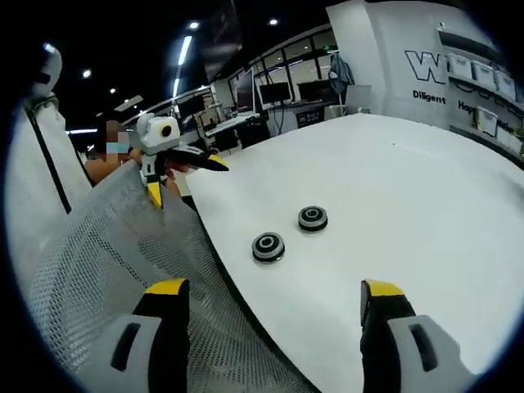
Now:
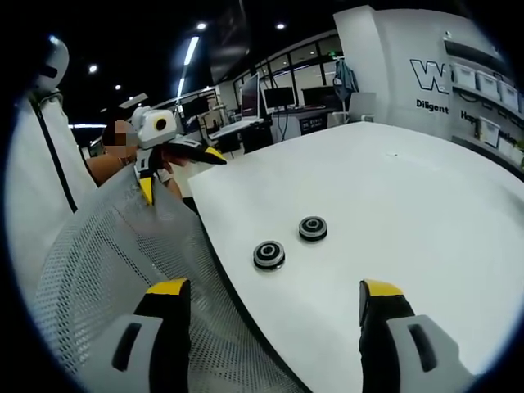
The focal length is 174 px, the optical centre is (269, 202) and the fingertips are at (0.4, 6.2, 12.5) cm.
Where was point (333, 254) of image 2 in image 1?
[333, 244]
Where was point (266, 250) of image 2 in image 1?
[265, 242]
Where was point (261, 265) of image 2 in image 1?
[260, 257]
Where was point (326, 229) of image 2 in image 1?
[326, 218]
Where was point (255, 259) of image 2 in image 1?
[254, 252]
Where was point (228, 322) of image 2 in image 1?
[229, 318]
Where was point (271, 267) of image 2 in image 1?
[270, 259]
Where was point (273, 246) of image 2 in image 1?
[272, 238]
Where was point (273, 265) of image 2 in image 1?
[272, 257]
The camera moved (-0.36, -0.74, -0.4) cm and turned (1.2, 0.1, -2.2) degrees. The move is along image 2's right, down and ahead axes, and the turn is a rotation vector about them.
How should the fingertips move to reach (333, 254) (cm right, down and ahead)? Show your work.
Same point in image 1: (333, 244)
Lens distortion: small
Corrected for the turn = (333, 244) rotated by (-1.2, -0.1, 2.2) degrees = (331, 250)
Disparity in y = 250 - 254 = -4 px, too small to triangulate
Depth by eye ≈ 21.7 cm
Right of the camera ≈ 8.7 cm
Down from the camera ≈ 7.1 cm
From the fingertips = (right, down, depth) - fingertips = (8.7, 7.1, 21.7) - (0.4, 6.2, 12.5) = (8.3, 0.9, 9.2) cm
Would the fingertips close on that exact spot? no
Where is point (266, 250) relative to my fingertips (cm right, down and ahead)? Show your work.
Same point in image 1: (265, 242)
Lens distortion: small
Corrected for the turn = (265, 242) rotated by (-1.2, -0.1, 2.2) degrees = (263, 246)
Disparity in y = 246 - 250 = -4 px, too small to triangulate
Depth by eye ≈ 22.5 cm
Right of the camera ≈ -0.4 cm
Down from the camera ≈ 6.5 cm
From the fingertips = (right, down, depth) - fingertips = (-0.4, 6.5, 22.5) - (0.4, 6.2, 12.5) = (-0.8, 0.3, 10.0) cm
Would the fingertips close on that exact spot? no
